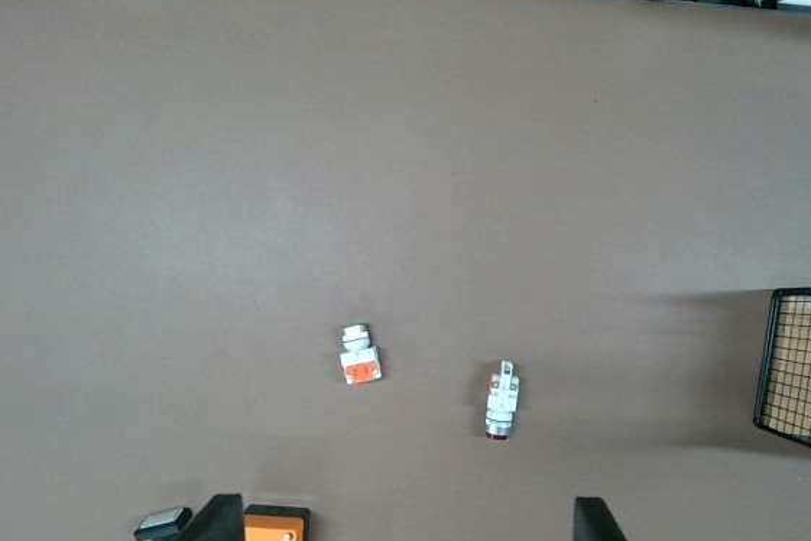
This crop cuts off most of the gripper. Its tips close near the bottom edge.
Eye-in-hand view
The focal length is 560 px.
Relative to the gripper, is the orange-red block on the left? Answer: yes
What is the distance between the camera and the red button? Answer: ~59.1 centimeters
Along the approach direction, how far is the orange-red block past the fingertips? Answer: ~43.4 centimeters
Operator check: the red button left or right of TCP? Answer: right
